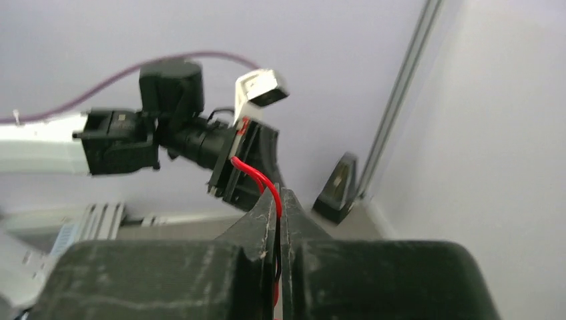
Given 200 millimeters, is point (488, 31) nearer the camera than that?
No
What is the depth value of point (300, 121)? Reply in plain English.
Point (300, 121) sits about 763 millimeters away.
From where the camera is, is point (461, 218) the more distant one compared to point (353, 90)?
No
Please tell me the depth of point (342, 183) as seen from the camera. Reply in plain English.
That's 775 millimeters.
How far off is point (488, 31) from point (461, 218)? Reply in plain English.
It comes to 370 millimeters.
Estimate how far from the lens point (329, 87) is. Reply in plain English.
Close to 720 millimeters.
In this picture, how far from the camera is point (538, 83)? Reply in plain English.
The camera is 454 millimeters from point (538, 83).
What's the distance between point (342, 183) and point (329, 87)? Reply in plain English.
Approximately 254 millimeters.
